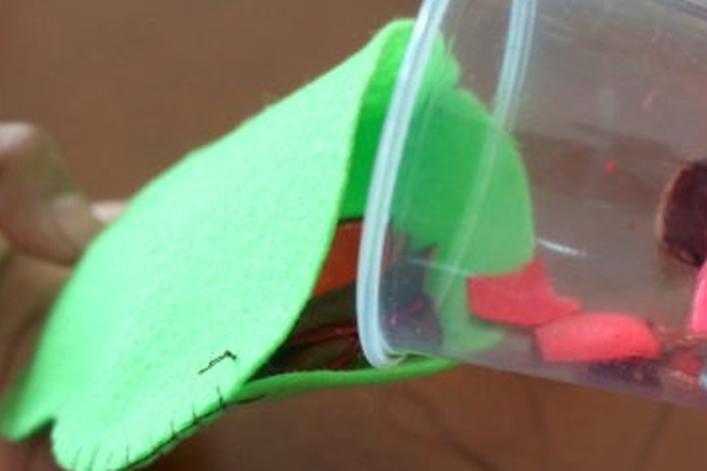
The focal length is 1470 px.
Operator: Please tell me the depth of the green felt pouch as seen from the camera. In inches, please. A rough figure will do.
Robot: 11 in
